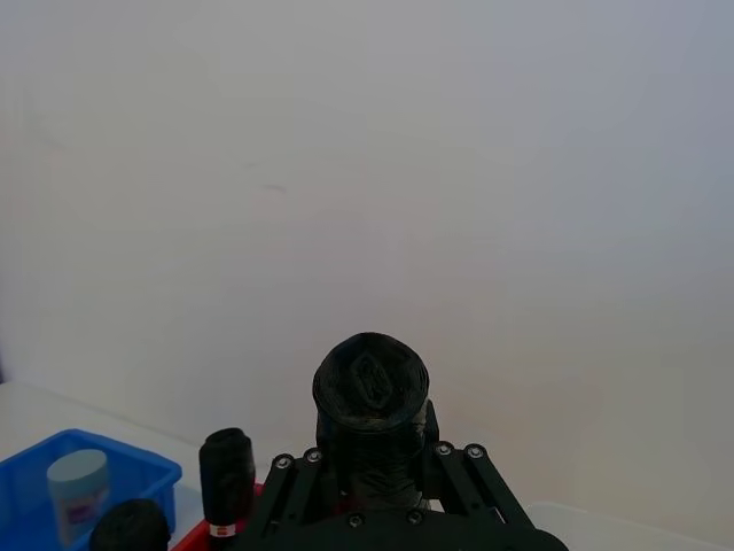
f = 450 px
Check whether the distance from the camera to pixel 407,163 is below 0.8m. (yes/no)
yes
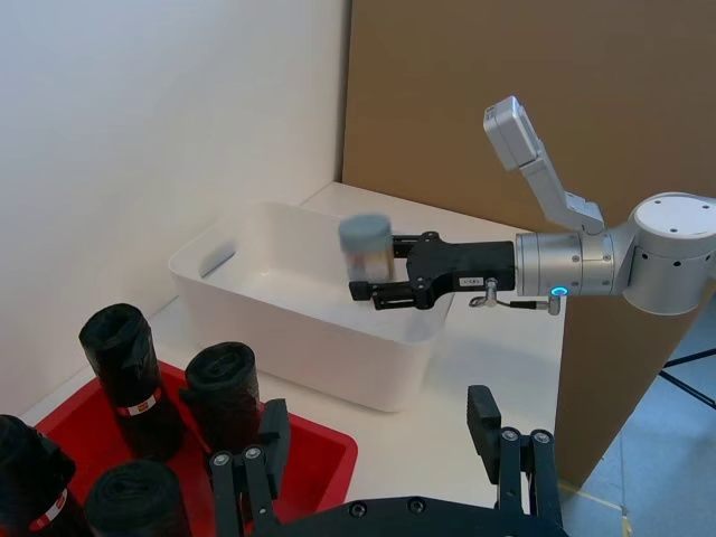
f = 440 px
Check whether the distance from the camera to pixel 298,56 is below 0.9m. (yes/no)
yes
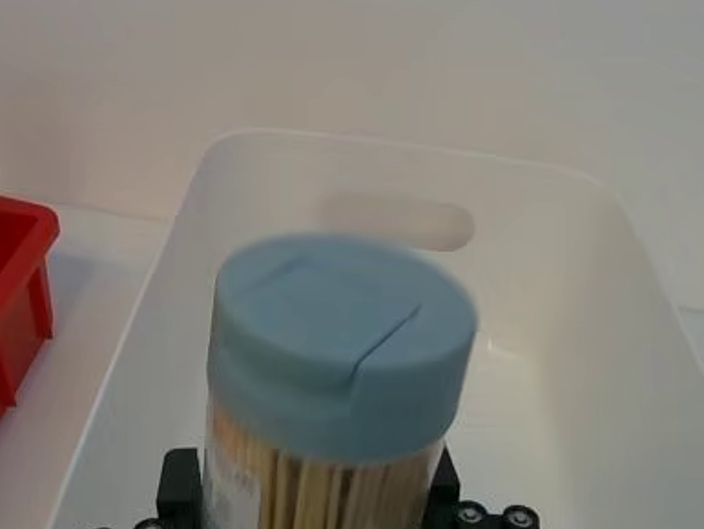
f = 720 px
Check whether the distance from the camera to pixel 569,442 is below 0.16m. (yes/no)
no
